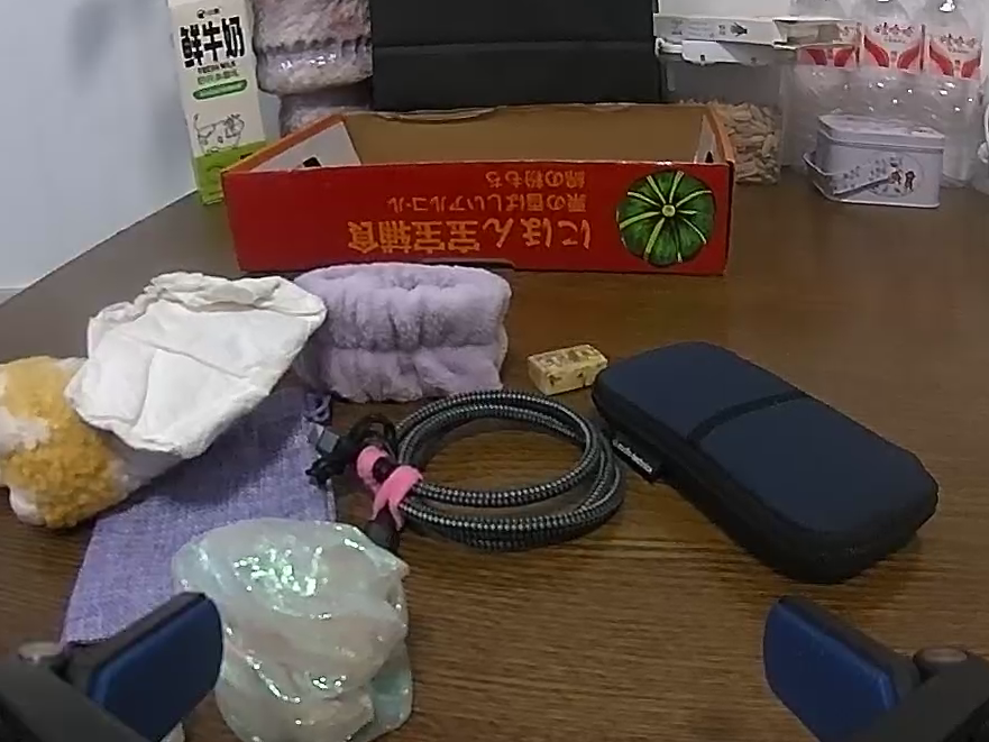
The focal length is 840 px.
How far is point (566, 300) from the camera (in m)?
0.472
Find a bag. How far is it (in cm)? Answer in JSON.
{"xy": [803, 484], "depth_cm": 26.0}
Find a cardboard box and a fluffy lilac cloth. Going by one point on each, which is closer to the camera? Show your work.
Cardboard box: at (621, 190), depth ≈ 47.6 cm
Fluffy lilac cloth: at (410, 331), depth ≈ 34.8 cm
Depths: 34.8 < 47.6
Closer to the camera: fluffy lilac cloth
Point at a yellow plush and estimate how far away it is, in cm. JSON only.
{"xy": [60, 468], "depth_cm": 27.4}
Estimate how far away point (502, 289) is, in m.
0.356
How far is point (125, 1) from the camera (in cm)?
83.4
